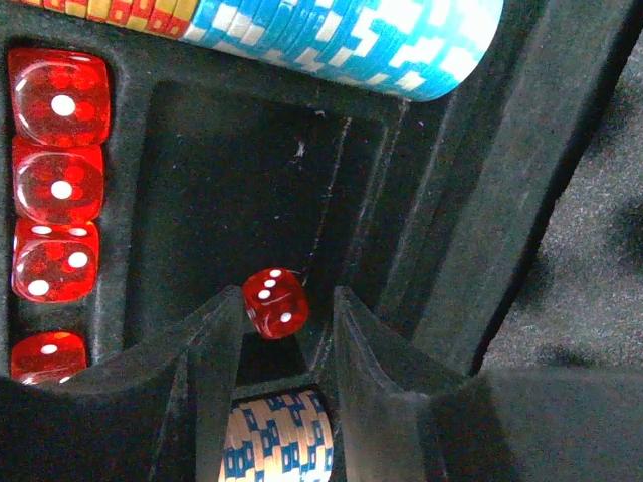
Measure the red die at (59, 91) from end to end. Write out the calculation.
True size ≈ 1.9 cm
Endpoints: (59, 50), (59, 146)
Size in pixels = 146 - 50 = 96 px
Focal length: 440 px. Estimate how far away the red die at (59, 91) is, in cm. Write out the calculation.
Depth = focal length × true size / size in pixels = 440 × 1.9 / 96 = 8.7 cm
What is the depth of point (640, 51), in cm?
11.1
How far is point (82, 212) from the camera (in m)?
0.099
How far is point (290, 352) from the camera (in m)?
0.166
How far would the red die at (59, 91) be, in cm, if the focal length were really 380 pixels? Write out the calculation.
Depth = focal length × true size / size in pixels = 380 × 1.9 / 96 = 7.5 cm
